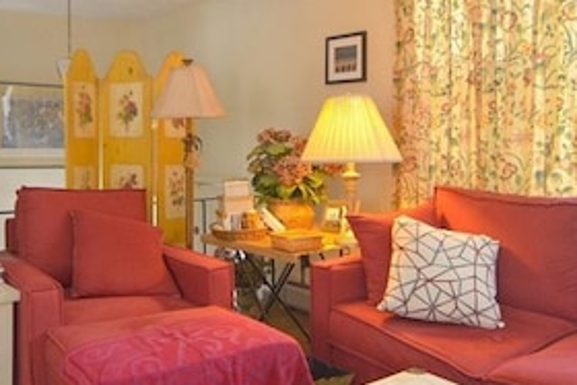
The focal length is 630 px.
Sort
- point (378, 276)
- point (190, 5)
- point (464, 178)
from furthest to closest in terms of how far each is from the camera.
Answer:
point (190, 5), point (464, 178), point (378, 276)

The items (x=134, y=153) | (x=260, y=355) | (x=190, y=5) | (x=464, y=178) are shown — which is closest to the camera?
(x=260, y=355)

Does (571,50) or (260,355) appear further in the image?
(571,50)

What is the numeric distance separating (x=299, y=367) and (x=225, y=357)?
28 centimetres

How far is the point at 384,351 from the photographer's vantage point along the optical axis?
2.37 m

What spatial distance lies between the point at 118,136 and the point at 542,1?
8.87ft

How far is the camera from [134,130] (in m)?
4.20

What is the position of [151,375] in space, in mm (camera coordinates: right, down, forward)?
(-414, 540, 1886)

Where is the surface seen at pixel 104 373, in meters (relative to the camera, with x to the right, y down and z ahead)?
(-0.55, 0.53, 1.84)

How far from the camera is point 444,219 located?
2886 millimetres

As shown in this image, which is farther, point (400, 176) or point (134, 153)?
point (134, 153)

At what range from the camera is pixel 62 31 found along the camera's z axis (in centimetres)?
559

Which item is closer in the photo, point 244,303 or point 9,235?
point 9,235

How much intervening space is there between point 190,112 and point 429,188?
144cm

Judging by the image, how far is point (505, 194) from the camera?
284 cm

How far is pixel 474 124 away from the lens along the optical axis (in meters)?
3.16

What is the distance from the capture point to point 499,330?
2375 mm

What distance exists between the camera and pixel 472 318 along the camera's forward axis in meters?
2.40

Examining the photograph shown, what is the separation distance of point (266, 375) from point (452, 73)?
1865 millimetres

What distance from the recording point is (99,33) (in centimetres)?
586

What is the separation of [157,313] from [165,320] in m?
0.17

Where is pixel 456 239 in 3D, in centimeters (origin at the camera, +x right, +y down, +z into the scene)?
(63, 17, 254)

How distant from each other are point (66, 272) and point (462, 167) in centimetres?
196
